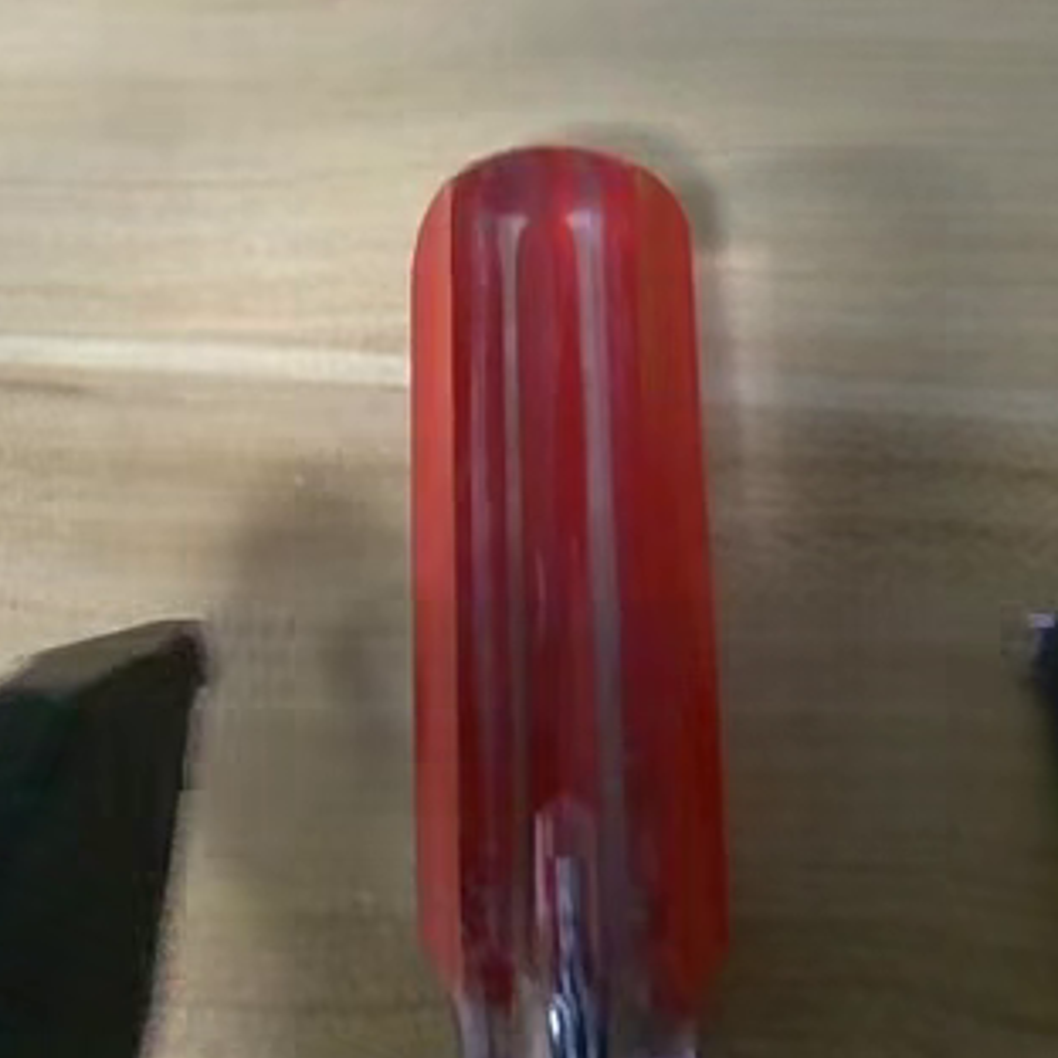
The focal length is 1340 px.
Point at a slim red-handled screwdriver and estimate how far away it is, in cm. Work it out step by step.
Pixel: (564, 408)
Edge pixels: (415, 733), (720, 721)
Span in pixels = sqrt((720 - 415)^2 + (733 - 721)^2) = 305 px
Actual span: about 2.4 cm
Distance = focal length * actual span / span in pixels = 1340 * 2.4 / 305 = 10.5 cm
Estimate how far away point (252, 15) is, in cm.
13.5
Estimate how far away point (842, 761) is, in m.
0.108
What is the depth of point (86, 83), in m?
0.136
